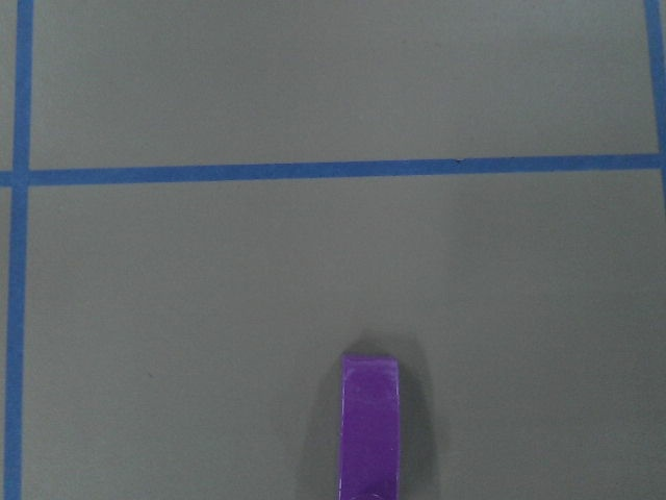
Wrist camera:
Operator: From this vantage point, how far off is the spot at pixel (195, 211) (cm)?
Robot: I'd estimate 29.4 centimeters.
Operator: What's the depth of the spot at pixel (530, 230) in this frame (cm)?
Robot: I'd say 29.7 centimeters.
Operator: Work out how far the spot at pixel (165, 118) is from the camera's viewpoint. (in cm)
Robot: 30.0 centimeters from the camera.
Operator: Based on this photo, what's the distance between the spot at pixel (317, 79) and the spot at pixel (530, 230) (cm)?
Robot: Roughly 16.2 centimeters.
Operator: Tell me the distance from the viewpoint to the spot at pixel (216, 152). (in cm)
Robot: Approximately 29.8 centimeters.
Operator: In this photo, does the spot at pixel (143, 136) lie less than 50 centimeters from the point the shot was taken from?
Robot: yes
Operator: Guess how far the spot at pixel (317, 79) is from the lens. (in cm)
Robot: Somewhere near 30.4 centimeters.
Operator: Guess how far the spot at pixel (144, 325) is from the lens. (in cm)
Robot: Maybe 28.8 centimeters.
